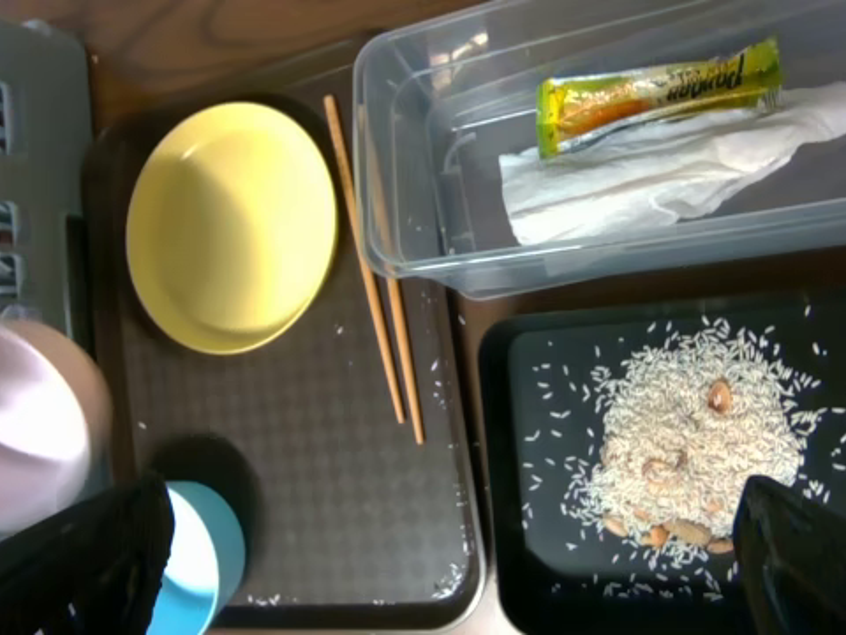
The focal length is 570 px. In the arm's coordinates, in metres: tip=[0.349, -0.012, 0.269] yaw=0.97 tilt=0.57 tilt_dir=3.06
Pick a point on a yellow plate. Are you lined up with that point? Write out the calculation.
Yellow plate: pixel (233, 210)
Where the gripper would land: (581, 397)
Error right in the image ≈ -0.260 m
Error up in the image ≈ 0.136 m
Image right, in the arm's axes = (cos(yaw), sin(yaw)) = (cos(0.97), sin(0.97)) = (0.565, 0.825)
Image up, in the arm's axes = (-sin(yaw), cos(yaw)) = (-0.825, 0.565)
Move = error right × image right + error up × image up = -0.260 × (0.565, 0.825) + 0.136 × (-0.825, 0.565) = (-0.259, -0.138) m
Goal = tip + move = (0.349, -0.012) + (-0.259, -0.138) = (0.090, -0.150) m
Length of the move = √((-0.259)² + (-0.138)²) = 0.293 m
Lined up (within 0.02 m)? 0.293 ≥ 0.02, so no
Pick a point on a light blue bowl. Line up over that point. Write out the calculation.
Light blue bowl: pixel (201, 575)
Where the gripper would land: (581, 397)
Error right in the image ≈ -0.285 m
Error up in the image ≈ -0.145 m
Image right, in the arm's axes = (cos(yaw), sin(yaw)) = (cos(0.97), sin(0.97)) = (0.565, 0.825)
Image up, in the arm's axes = (-sin(yaw), cos(yaw)) = (-0.825, 0.565)
Move = error right × image right + error up × image up = -0.285 × (0.565, 0.825) + (-0.145) × (-0.825, 0.565) = (-0.041, -0.317) m
Goal = tip + move = (0.349, -0.012) + (-0.041, -0.317) = (0.308, -0.329) m
Length of the move = √((-0.041)² + (-0.317)²) = 0.320 m
Lined up before moving (within 0.02 m)? 0.320 ≥ 0.02, so no
